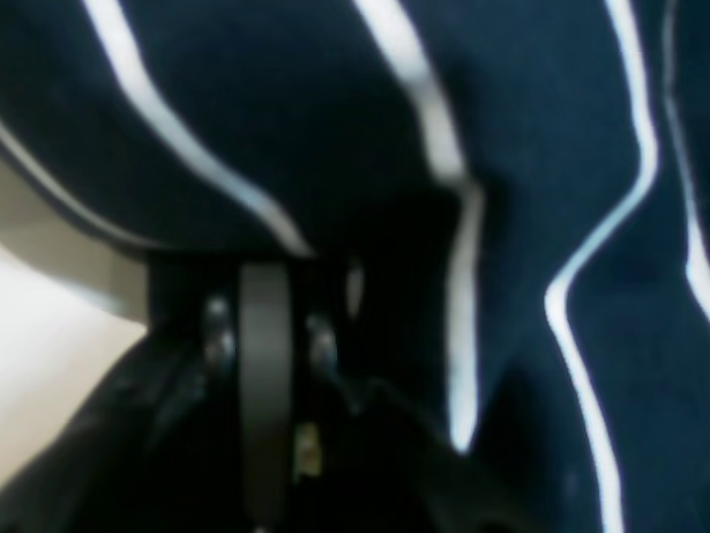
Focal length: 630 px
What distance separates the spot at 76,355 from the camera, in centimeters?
around 11 centimeters

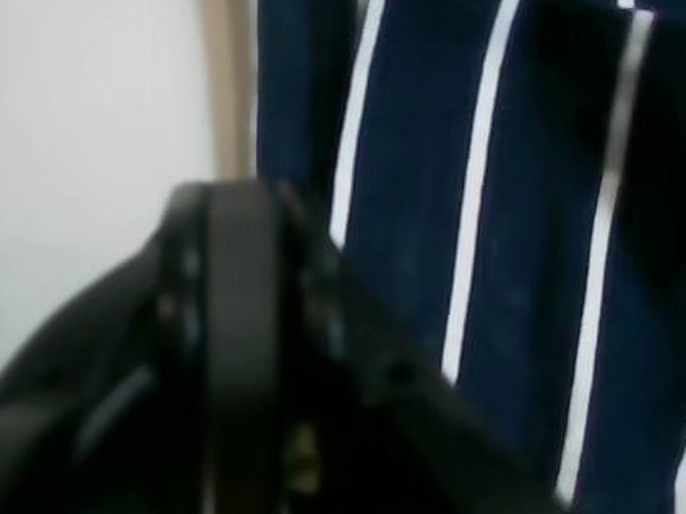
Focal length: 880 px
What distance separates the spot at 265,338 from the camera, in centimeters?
around 10 centimeters

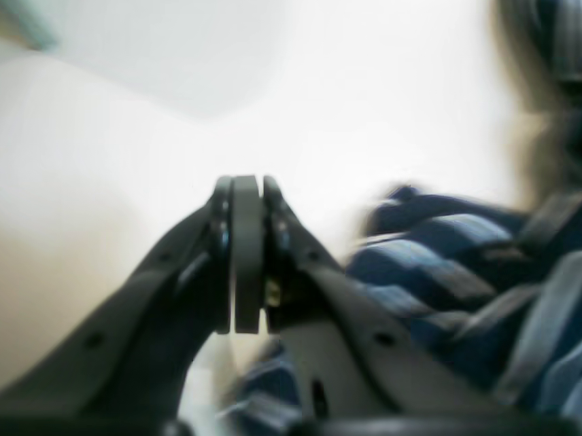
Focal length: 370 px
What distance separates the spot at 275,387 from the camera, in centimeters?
around 19 centimeters

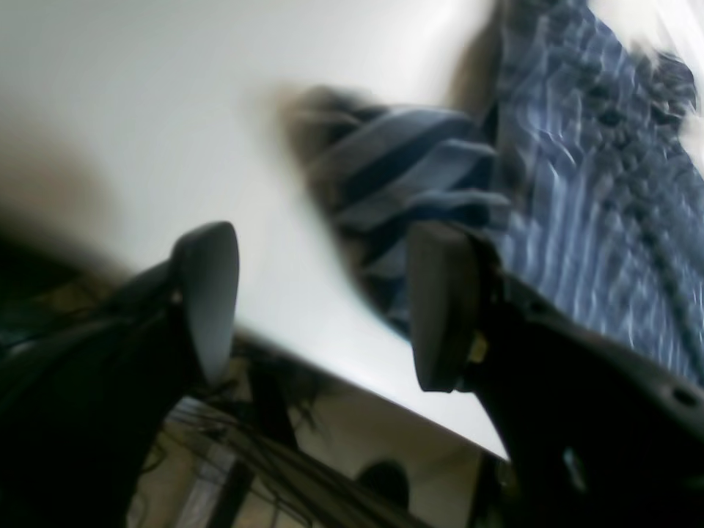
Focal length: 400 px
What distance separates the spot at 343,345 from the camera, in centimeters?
around 20 centimeters

